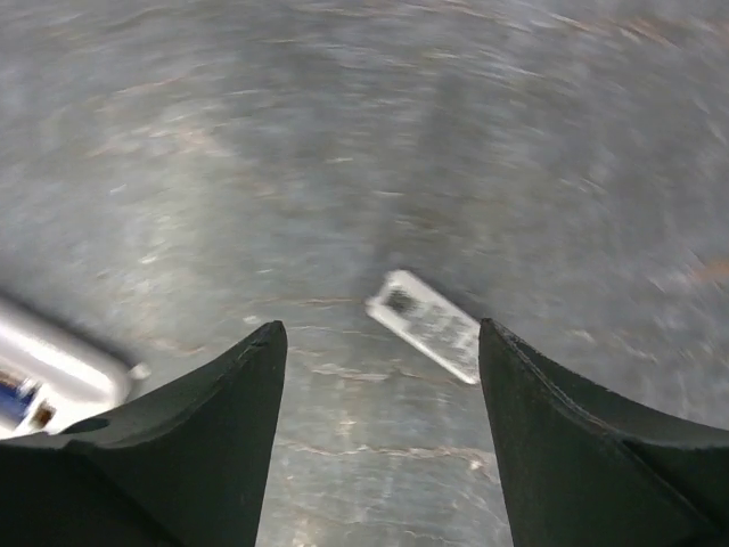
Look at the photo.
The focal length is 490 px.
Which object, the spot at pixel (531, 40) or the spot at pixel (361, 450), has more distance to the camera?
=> spot at pixel (361, 450)
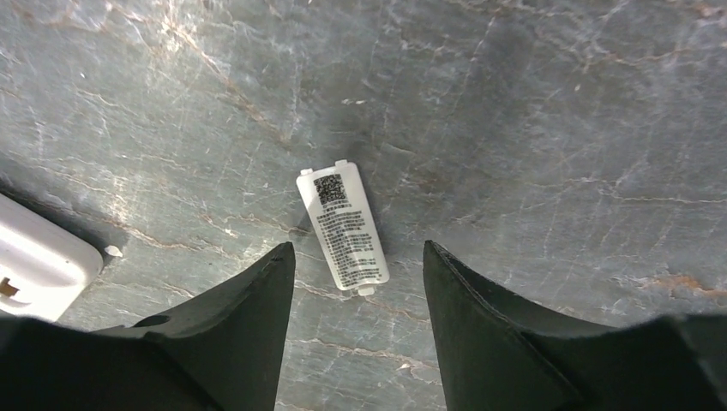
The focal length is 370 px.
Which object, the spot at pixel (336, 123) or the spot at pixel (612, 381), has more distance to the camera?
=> spot at pixel (336, 123)
